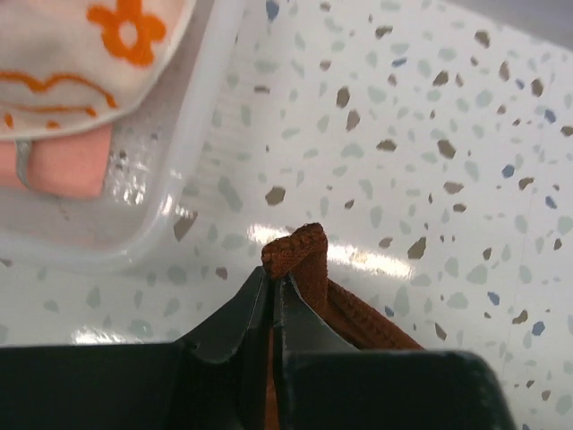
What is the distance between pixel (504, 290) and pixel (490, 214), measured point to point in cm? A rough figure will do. 7 cm.
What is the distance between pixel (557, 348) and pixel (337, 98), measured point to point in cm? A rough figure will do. 32 cm.
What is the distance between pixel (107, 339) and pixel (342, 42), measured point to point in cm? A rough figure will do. 33 cm.
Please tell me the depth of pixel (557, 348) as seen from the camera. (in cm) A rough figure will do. 34 cm.
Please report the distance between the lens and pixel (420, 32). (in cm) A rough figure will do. 34 cm.
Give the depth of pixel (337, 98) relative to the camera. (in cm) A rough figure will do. 32 cm.
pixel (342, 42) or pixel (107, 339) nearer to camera Pixel (107, 339).
